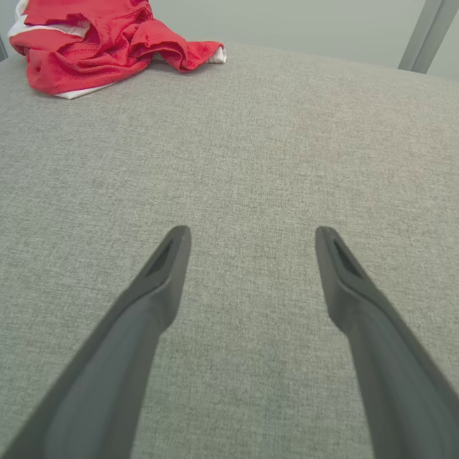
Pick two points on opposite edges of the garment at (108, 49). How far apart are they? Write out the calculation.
Real size ≈ 19.6 cm
Endpoints: (14, 49), (223, 49)
Apparent size = 223 - 14 = 209 px
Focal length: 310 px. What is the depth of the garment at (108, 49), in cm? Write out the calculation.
Distance from the camera = focal length × real size / apparent size = 310 × 19.6 / 209 = 29.1 cm
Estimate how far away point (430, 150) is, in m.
0.24
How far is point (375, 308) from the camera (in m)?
0.08
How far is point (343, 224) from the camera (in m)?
0.18
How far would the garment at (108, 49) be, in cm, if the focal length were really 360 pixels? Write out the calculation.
Distance from the camera = focal length × real size / apparent size = 360 × 19.6 / 209 = 33.8 cm
